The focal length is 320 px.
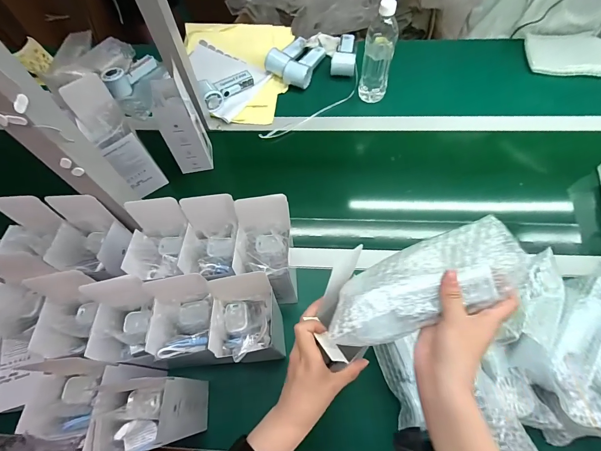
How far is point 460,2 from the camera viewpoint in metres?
1.21

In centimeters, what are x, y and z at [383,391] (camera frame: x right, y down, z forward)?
(12.7, 25.6, 50.4)

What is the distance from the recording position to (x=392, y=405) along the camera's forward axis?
1.626 feet

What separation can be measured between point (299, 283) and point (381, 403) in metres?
0.23

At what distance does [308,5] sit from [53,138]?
147.4cm

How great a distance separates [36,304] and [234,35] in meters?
0.79

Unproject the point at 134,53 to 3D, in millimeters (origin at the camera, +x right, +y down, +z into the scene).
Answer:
(-479, -498, 920)

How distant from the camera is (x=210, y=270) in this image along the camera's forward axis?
477 millimetres

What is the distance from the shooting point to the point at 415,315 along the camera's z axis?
33.4 centimetres

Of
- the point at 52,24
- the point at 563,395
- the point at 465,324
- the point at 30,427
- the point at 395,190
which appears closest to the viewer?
the point at 465,324

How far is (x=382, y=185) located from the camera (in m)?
1.31

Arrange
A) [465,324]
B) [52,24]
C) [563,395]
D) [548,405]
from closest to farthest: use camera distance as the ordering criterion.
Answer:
[465,324]
[563,395]
[548,405]
[52,24]

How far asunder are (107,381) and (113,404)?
2.8 cm

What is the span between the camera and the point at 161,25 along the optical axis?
21.70 inches

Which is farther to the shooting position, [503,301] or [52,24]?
[52,24]

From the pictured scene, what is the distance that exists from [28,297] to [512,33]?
120.9cm

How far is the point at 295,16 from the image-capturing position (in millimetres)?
1553

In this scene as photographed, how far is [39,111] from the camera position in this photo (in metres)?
0.30

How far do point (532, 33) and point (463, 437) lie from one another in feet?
3.35

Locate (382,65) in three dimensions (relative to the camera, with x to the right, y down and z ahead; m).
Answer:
(0.186, -0.363, 0.733)

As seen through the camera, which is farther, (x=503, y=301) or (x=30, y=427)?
(x=30, y=427)

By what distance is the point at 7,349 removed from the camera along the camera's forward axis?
1.645 feet

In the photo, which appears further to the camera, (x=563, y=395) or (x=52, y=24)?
(x=52, y=24)
